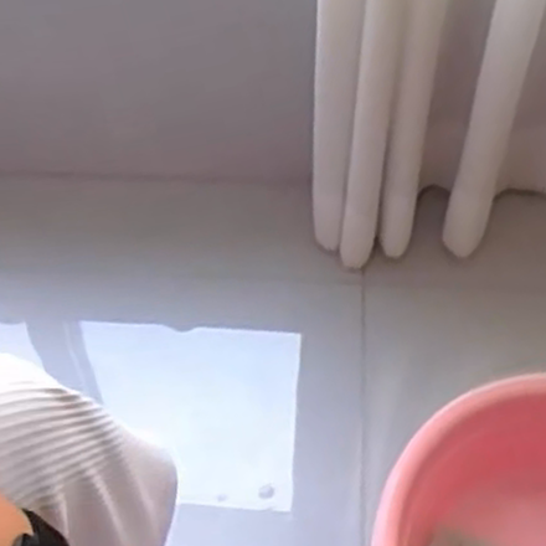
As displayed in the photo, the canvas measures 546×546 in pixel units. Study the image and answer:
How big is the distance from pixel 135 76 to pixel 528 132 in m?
0.411

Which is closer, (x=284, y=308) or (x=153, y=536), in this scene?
(x=153, y=536)

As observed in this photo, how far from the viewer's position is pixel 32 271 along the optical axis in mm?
1009

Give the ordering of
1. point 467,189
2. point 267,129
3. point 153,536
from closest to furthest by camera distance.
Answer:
point 153,536 < point 467,189 < point 267,129

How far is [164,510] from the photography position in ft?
2.005

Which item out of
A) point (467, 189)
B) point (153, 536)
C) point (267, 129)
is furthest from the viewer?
point (267, 129)

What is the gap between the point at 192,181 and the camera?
3.463ft

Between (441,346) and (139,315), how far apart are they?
0.321 metres

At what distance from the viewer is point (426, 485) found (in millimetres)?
801

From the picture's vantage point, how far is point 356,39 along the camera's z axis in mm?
841

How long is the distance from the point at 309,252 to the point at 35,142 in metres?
0.335

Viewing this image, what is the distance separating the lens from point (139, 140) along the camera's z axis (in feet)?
3.421

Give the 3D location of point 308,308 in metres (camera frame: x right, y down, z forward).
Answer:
(0.036, 0.037, 0.994)

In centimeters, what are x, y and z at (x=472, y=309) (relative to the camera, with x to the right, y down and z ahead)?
(20.6, 3.7, 99.3)

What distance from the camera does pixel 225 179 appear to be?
3.547 ft

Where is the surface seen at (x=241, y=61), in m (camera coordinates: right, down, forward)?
(-0.034, -0.220, 0.963)

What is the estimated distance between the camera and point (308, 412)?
1003mm

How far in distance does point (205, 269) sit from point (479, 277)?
0.289 metres

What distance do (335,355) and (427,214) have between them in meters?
0.196

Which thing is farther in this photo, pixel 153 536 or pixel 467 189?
pixel 467 189

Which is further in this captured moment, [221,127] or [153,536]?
[221,127]

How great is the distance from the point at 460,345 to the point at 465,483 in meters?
0.209

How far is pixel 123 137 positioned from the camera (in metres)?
1.038
